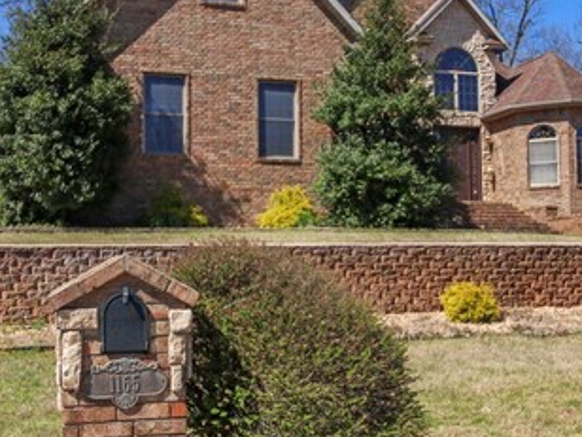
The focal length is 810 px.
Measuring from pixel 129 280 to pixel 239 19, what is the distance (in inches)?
694

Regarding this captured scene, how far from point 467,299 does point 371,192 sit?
676 centimetres

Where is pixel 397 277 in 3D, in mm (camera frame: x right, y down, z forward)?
(1744, 955, 13086)

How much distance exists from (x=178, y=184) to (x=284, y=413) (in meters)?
16.3

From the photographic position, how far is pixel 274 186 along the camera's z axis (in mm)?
20732

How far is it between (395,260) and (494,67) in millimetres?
13732

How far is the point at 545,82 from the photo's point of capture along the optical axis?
2319cm

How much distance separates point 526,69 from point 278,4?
8.58m

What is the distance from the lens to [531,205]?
22.7 metres

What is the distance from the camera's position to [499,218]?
2160 cm

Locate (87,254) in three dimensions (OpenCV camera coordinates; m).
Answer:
(-2.95, 0.53, 11.97)

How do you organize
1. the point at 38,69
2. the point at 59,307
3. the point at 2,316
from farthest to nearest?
1. the point at 38,69
2. the point at 2,316
3. the point at 59,307

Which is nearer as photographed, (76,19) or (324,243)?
(324,243)

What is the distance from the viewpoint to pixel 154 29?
2035 centimetres

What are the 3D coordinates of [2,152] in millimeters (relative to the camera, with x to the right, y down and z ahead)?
(-6327, -1434, 18353)

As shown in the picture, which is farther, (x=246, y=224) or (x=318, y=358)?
(x=246, y=224)

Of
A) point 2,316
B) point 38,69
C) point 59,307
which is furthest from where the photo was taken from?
point 38,69

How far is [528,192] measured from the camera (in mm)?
22850

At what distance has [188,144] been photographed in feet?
66.8

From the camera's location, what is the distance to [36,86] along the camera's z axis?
18.2 metres

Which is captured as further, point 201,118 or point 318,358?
point 201,118

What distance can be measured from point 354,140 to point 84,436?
52.2 ft

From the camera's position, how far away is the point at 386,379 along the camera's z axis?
451 cm
